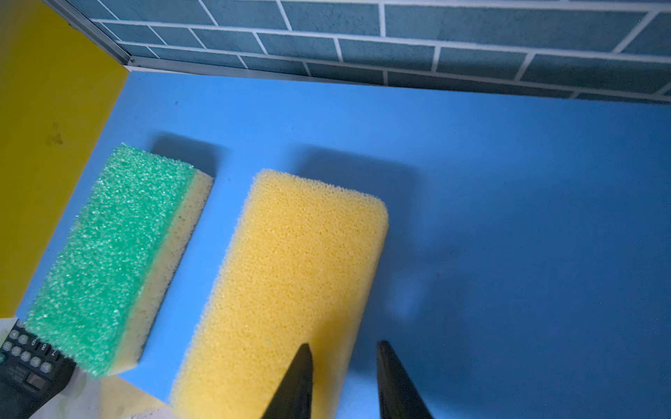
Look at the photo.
### Starting above the green sponge seen at [94, 309], does the gripper need to move right in the image to reach the yellow-tan sponge seen at [290, 293]?
yes

### If the yellow-tan sponge seen at [290, 293] were turned to face the green sponge seen at [94, 309], would it be facing to the left or right in the photo?
left

